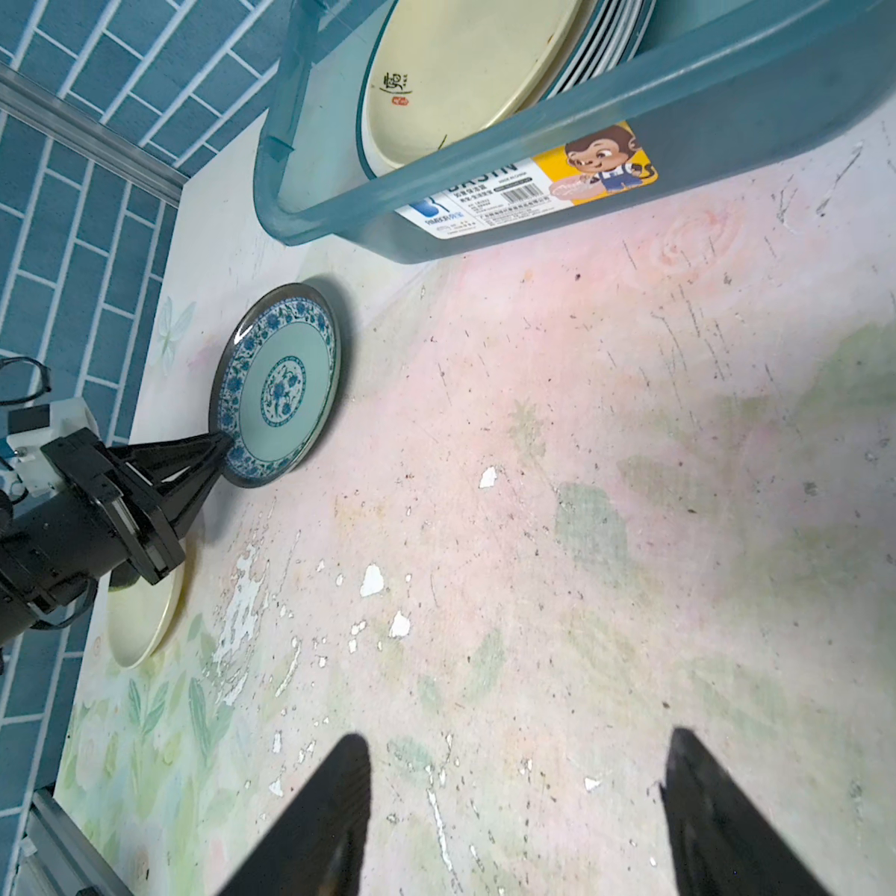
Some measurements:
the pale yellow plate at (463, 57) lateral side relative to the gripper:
Left.
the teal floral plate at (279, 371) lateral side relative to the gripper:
Left.
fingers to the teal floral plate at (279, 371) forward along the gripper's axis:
13 inches.
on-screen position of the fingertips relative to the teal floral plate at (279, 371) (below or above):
Below.
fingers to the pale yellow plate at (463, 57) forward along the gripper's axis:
11 inches.
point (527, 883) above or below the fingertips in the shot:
Below.
